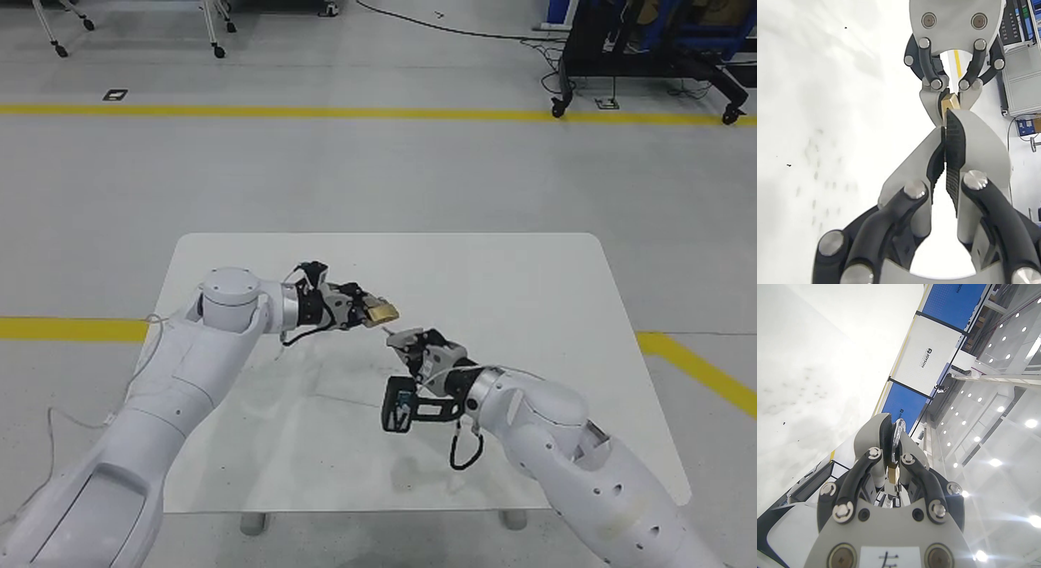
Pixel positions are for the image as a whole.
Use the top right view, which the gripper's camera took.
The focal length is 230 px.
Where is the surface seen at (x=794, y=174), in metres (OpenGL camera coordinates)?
(-0.105, -0.033, -0.252)

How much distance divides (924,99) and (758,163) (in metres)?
0.166

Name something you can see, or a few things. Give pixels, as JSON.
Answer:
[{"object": "padlock", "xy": [952, 102]}]

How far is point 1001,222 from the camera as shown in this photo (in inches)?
2.83

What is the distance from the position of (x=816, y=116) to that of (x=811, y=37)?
0.098 meters

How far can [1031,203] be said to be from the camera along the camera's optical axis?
10.974 feet

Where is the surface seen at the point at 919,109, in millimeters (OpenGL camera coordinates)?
(41, 59, -426)

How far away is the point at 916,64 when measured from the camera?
0.193 m

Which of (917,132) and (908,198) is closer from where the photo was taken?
(908,198)

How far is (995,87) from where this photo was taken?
2993 millimetres

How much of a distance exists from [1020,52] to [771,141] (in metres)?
3.229

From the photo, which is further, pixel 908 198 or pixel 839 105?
pixel 839 105

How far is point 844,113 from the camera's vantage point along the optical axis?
1.003 ft

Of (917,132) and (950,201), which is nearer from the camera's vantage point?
(917,132)

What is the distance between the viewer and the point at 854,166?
0.305 metres

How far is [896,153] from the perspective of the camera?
36.4 centimetres

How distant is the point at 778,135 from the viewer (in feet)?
0.810

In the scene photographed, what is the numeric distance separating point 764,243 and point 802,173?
70mm
